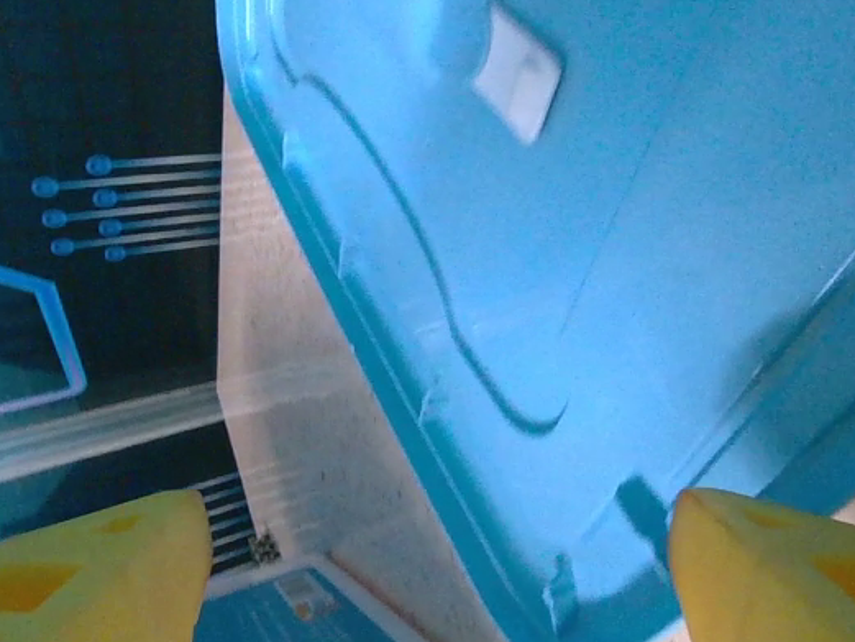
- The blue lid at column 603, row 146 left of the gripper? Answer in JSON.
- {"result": false}
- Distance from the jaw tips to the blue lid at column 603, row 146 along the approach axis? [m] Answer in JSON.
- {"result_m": 0.059}
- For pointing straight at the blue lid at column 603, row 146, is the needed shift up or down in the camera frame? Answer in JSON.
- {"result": "up"}
